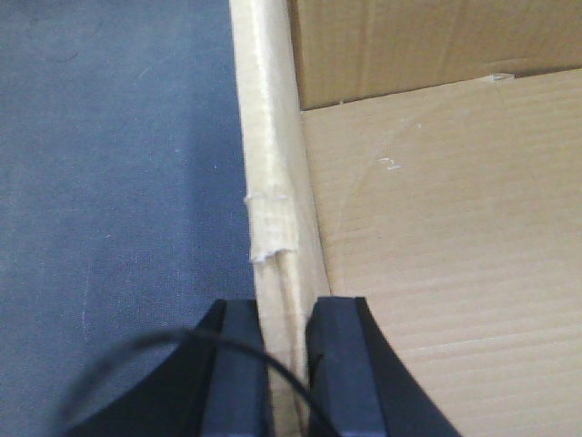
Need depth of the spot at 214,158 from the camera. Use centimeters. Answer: Maybe 48 cm.
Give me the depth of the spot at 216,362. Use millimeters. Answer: 82 mm or so.
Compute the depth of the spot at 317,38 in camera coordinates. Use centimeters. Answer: 28 cm.
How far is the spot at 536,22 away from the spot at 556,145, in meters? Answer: Estimated: 0.08 m.
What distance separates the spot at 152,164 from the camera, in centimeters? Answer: 52 cm from the camera.
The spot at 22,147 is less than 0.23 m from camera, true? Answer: Nope
